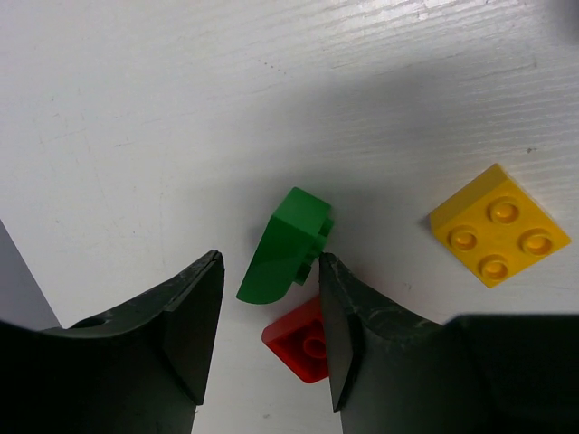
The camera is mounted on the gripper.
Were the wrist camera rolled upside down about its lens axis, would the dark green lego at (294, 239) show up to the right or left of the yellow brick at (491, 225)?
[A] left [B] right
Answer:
[B] right
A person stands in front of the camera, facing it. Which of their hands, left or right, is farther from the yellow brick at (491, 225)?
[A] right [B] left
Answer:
[A] right
